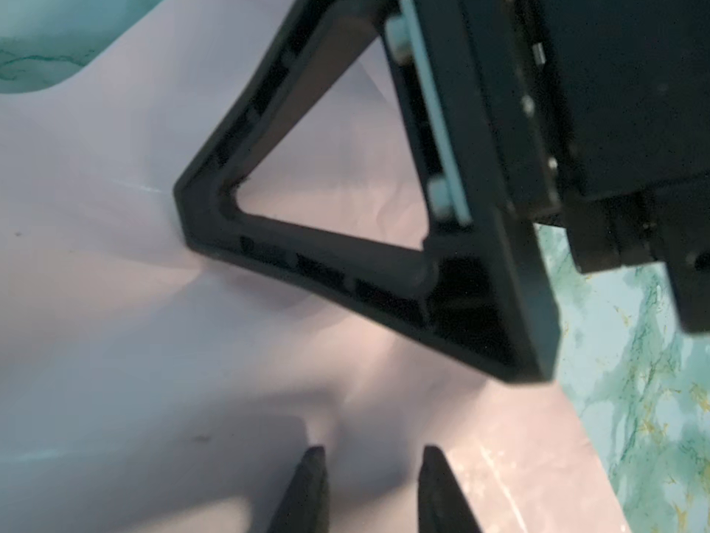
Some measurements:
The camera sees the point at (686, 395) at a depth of 13.3 in.
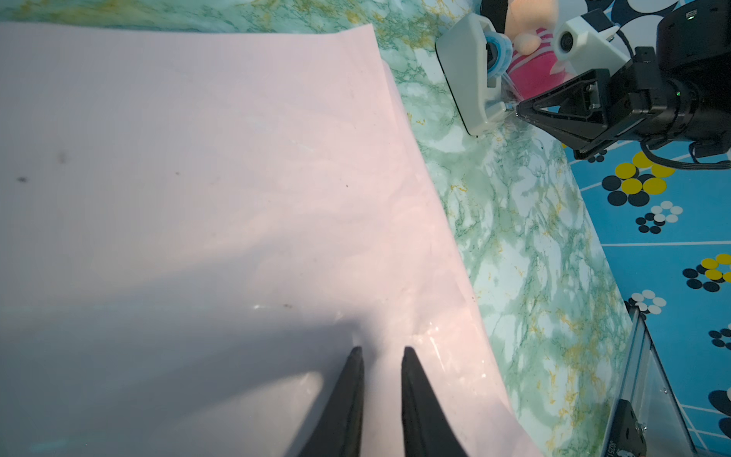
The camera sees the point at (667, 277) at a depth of 17.4 in.
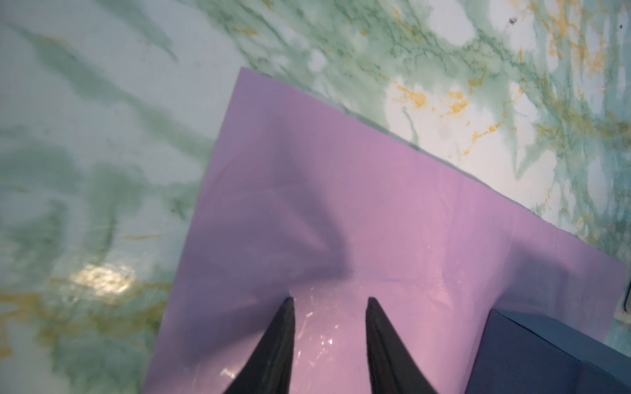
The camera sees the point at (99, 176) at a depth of 2.6 in.
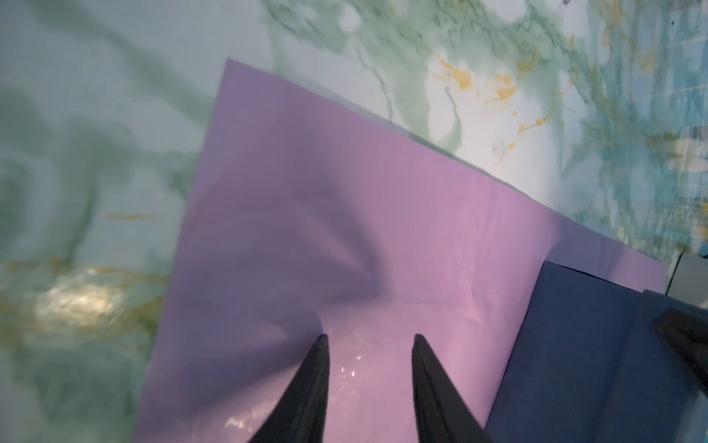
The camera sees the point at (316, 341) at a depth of 3.4 in.
